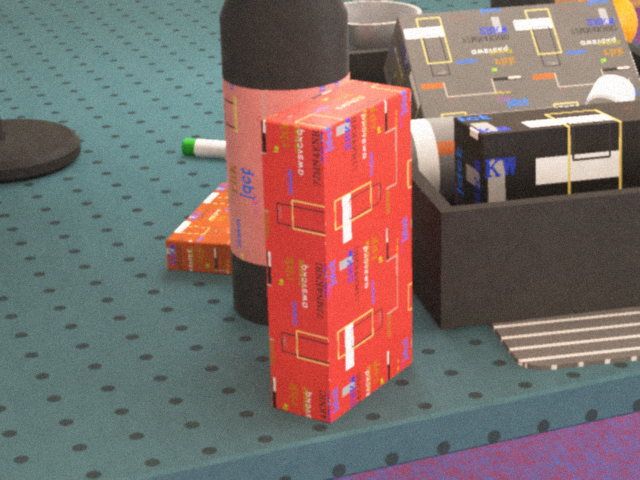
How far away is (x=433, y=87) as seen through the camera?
3.826 ft

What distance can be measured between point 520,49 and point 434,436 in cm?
42.9

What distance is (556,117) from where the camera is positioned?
3.375ft

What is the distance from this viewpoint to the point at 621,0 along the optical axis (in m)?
1.516

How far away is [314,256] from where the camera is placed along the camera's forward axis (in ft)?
2.668

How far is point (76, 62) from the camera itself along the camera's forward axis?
5.143 ft

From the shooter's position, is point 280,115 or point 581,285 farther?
point 581,285

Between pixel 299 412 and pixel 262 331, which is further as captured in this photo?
pixel 262 331

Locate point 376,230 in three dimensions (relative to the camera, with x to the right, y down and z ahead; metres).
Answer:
(0.030, -0.005, 0.848)

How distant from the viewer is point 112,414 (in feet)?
2.828

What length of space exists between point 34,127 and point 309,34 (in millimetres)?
466

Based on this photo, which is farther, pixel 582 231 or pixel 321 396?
pixel 582 231

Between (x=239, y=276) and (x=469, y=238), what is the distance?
5.71 inches

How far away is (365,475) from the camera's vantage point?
257.9 cm

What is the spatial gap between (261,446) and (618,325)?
25.0 centimetres

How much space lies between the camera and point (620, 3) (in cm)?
151.1

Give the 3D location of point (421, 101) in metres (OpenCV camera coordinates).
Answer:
(0.075, -0.102, 1.158)

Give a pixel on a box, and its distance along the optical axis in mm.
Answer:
(338, 246), 818 mm
